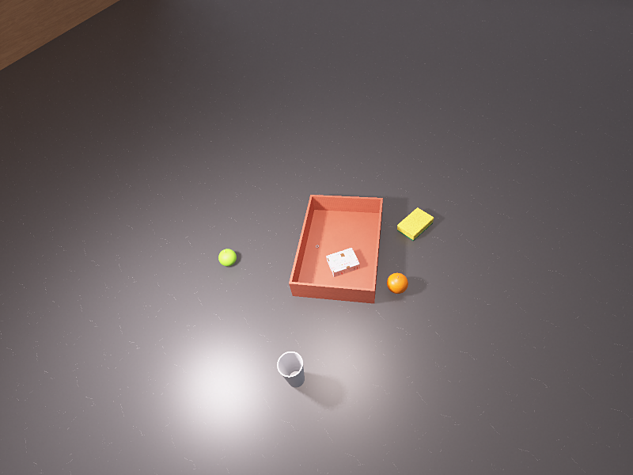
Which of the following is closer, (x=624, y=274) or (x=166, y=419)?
(x=166, y=419)

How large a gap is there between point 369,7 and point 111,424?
8.677 ft

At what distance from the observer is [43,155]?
74.97 inches

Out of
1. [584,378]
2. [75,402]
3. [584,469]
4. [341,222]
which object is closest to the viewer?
[584,469]

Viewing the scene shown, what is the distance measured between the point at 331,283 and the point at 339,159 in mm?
608

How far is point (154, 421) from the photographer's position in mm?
1065

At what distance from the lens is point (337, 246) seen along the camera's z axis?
4.482 ft

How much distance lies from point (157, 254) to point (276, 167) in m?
0.591

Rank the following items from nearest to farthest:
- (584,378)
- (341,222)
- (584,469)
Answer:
(584,469) → (584,378) → (341,222)

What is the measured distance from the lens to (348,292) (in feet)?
3.902

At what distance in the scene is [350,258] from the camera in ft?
4.249

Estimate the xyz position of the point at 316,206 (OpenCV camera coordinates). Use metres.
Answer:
(-0.001, -0.116, 1.469)

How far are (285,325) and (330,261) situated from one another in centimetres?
25.4

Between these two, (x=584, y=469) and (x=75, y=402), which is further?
(x=75, y=402)

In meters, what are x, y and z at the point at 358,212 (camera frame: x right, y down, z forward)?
(0.153, -0.092, 1.454)

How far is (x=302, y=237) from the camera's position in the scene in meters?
1.321

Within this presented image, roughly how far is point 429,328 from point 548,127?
1080 millimetres

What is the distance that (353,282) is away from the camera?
126.9 centimetres

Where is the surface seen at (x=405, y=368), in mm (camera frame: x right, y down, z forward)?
(244, 359, 1083)

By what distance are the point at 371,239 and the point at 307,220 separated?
0.762 ft

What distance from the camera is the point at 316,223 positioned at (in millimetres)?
1442

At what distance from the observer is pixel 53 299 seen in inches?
53.44

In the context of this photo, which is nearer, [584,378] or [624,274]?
[584,378]
